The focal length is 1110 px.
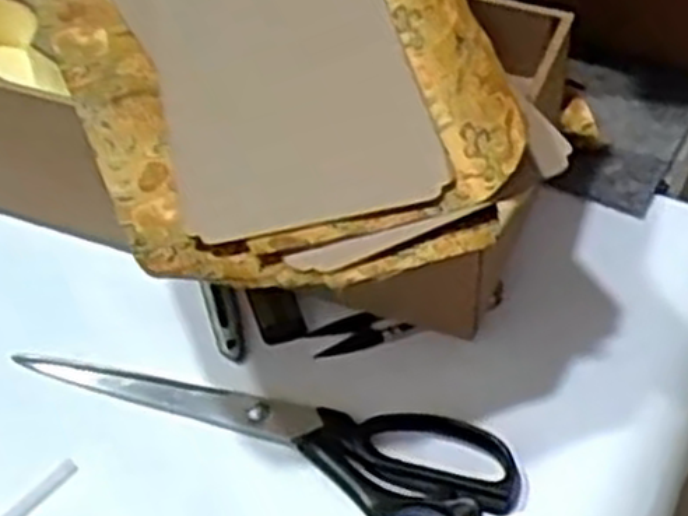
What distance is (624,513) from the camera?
1.667ft

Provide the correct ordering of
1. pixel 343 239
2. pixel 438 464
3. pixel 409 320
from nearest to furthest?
pixel 343 239 → pixel 438 464 → pixel 409 320

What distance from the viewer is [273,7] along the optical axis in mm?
781

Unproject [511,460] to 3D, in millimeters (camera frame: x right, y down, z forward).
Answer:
(77, 94, 510)

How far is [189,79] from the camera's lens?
78.4cm

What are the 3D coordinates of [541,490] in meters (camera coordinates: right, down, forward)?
(0.091, 0.107, 0.508)

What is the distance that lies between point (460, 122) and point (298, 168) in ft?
1.22

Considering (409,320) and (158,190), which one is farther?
(409,320)

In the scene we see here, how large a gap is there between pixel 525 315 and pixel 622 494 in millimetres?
105

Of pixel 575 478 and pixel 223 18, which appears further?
pixel 223 18

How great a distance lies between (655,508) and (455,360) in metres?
0.12

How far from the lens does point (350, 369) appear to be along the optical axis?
1.826 ft

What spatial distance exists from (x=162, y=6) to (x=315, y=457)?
363 millimetres

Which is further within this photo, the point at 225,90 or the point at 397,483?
the point at 225,90

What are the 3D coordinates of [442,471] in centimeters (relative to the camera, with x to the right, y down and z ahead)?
(4.5, 9.7, 50.4)

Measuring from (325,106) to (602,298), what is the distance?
1.089 feet

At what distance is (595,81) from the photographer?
0.69 metres

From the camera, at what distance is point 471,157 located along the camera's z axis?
19.12 inches

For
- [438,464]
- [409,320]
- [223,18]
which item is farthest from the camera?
[223,18]

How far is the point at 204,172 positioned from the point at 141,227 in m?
0.35

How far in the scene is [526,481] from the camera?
503mm

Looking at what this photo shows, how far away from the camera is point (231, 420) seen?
529 millimetres

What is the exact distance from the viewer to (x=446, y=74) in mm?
516
